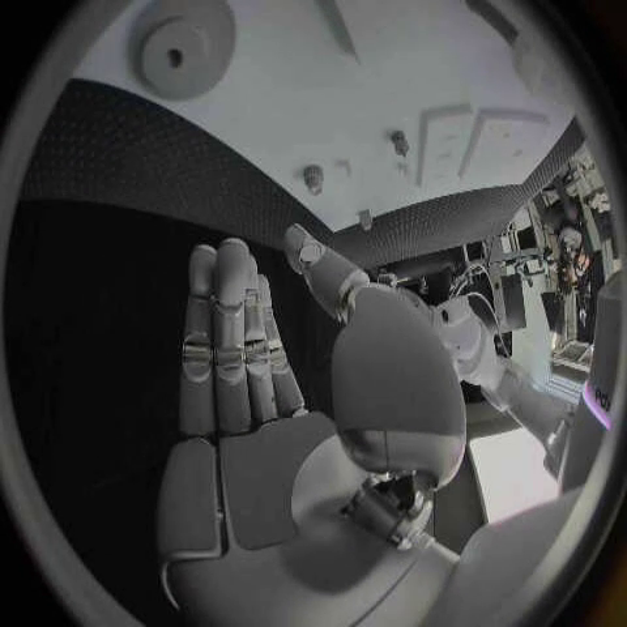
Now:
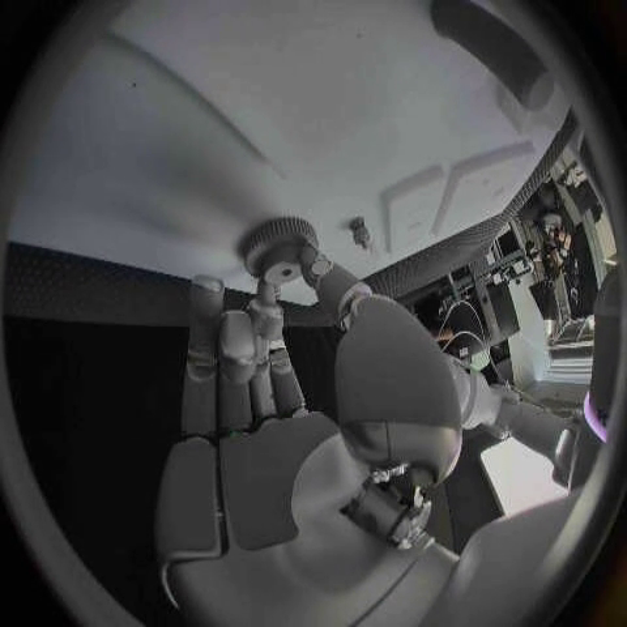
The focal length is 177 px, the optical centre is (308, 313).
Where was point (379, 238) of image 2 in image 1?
[413, 161]
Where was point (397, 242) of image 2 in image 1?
[428, 172]
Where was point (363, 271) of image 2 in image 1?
[394, 201]
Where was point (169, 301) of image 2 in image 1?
[211, 184]
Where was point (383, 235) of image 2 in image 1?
[416, 160]
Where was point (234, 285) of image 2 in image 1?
[279, 176]
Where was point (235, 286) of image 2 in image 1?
[280, 178]
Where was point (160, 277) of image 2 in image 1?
[213, 148]
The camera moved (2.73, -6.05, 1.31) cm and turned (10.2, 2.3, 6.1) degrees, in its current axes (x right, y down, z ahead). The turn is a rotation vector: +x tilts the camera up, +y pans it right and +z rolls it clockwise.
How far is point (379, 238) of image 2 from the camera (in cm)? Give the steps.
Same point in image 1: (413, 161)
Lens distortion: too large to triangulate
Depth ≈ 17.2 cm
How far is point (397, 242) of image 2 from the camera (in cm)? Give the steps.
Same point in image 1: (428, 172)
Lens distortion: too large to triangulate
Depth ≈ 17.9 cm
